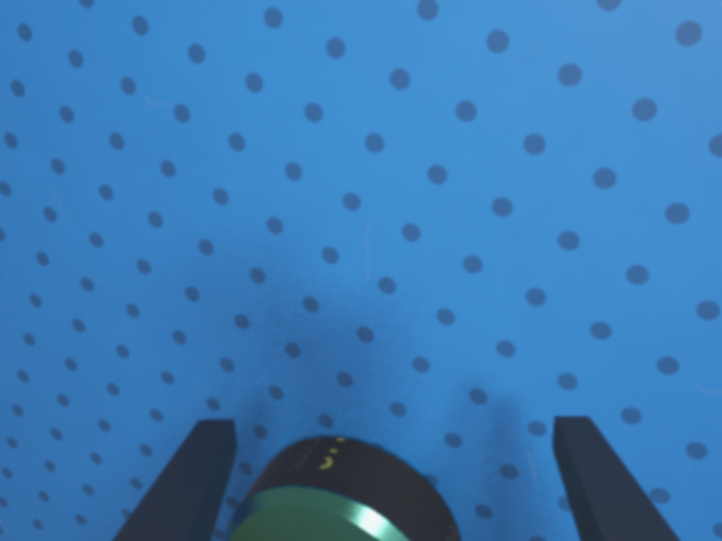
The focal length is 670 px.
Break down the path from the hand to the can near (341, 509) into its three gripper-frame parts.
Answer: 1.8 centimetres left, 7.7 centimetres down, 5.7 centimetres forward.
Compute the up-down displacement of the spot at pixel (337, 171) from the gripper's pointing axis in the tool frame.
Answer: 2.9 centimetres up.
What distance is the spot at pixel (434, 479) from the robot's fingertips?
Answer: 12.1 centimetres.
